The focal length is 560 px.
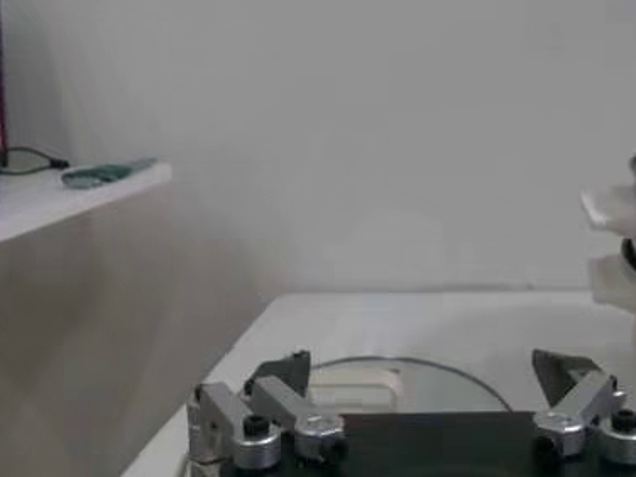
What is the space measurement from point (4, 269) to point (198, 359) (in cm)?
34.6

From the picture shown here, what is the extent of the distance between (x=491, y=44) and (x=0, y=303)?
86.8 cm

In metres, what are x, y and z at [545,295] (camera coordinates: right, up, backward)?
(0.303, -0.076, -0.707)

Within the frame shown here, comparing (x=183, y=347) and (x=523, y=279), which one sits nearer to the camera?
(x=523, y=279)

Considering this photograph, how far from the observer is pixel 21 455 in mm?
1086

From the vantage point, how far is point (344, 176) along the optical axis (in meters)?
0.76

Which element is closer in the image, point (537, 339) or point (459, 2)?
point (537, 339)

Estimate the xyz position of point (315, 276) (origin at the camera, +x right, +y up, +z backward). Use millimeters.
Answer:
(-1, -55, -817)

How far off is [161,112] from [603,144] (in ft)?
1.95

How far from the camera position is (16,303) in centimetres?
97.7

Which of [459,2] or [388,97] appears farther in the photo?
[388,97]

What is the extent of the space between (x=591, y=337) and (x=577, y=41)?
348mm

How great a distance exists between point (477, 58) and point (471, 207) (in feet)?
0.62

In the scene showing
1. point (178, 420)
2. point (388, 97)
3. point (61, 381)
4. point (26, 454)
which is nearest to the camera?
point (178, 420)

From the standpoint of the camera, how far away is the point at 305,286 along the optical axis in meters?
0.83

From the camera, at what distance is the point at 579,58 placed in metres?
0.63

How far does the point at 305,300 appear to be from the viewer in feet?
2.60

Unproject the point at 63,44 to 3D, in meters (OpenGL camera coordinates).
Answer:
(-0.348, 0.268, -0.816)

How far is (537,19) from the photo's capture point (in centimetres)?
62.9

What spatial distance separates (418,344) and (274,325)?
194 mm

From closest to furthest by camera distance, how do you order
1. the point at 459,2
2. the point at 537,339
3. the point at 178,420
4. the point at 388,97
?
the point at 178,420 < the point at 537,339 < the point at 459,2 < the point at 388,97

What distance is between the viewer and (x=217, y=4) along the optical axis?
0.74m

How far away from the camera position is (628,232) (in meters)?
0.36
